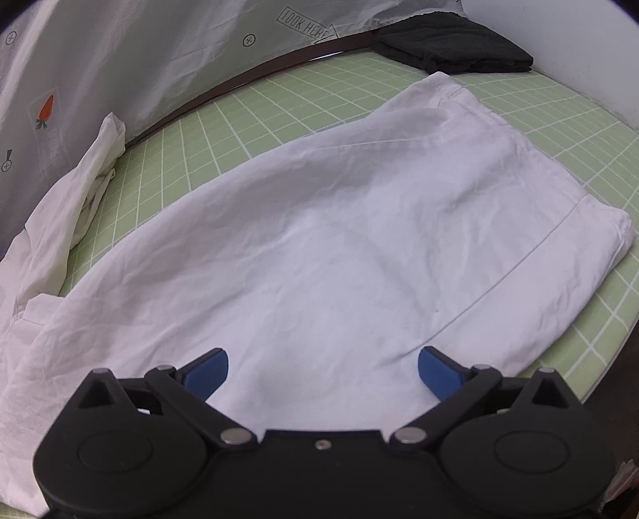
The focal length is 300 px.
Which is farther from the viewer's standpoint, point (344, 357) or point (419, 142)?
point (419, 142)

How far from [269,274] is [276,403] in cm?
8.6

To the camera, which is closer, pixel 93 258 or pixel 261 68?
pixel 93 258

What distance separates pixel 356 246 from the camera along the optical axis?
0.201 meters

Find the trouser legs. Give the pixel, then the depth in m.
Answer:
(340, 240), 0.206 m

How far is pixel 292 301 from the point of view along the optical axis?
188 millimetres

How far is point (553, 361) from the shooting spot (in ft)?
0.451

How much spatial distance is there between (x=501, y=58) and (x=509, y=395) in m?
0.595

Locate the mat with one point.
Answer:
(248, 120)

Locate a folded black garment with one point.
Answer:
(455, 44)

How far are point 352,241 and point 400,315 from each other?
2.49 inches

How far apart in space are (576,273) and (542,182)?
101 millimetres

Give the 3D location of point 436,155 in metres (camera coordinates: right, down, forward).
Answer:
(0.098, -0.111, 0.239)

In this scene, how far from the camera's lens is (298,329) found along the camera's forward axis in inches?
6.95

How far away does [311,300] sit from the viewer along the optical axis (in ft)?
0.610

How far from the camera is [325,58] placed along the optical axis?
50.0 cm

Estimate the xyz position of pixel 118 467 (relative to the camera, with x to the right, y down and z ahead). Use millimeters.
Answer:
(-40, 36, 38)

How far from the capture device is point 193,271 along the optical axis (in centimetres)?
20.2

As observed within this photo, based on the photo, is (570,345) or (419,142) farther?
(419,142)

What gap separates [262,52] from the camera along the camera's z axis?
1.460ft
